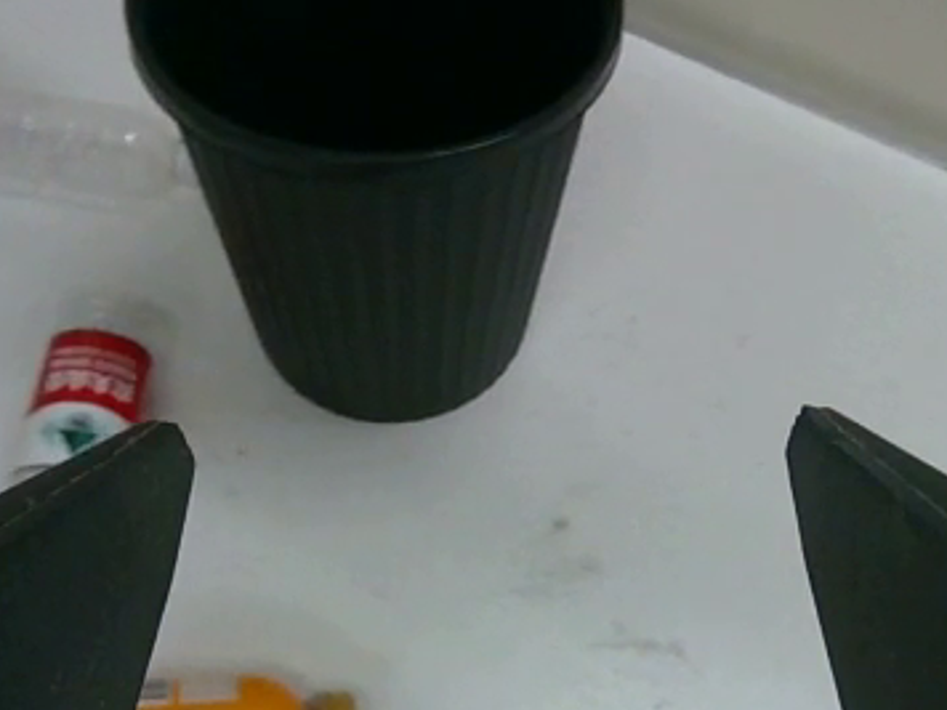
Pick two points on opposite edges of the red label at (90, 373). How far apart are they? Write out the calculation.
True span ~ 5.9 cm
Opposite edges: (43, 368), (148, 380)
Apparent span = sqrt((148 - 43)**2 + (380 - 368)**2) = 106 px
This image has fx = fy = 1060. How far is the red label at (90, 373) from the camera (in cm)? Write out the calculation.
Distance = focal length * true span / apparent span = 1060 * 5.9 / 106 = 59.0 cm
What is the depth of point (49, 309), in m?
0.70
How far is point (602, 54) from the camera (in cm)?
48.3
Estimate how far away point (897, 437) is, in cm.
69.1
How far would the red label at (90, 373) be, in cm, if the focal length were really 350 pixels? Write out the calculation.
Distance = focal length * true span / apparent span = 350 * 5.9 / 106 = 19.5 cm
